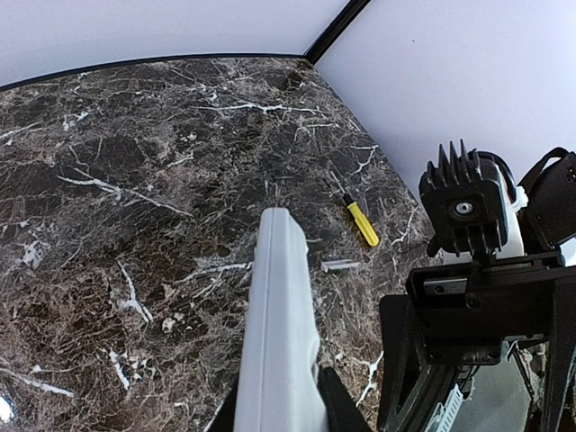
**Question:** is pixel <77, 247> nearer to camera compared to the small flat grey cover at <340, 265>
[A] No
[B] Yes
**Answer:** [B]

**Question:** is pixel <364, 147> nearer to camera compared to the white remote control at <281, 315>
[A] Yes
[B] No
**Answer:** [B]

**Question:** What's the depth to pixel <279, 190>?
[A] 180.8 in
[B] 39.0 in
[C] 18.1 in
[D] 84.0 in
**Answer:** [C]

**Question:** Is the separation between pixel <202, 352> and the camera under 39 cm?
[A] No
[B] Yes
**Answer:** [B]

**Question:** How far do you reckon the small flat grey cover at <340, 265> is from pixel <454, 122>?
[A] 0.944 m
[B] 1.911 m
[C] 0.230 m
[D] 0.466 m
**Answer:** [D]

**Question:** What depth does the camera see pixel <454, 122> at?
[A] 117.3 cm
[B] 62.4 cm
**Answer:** [B]

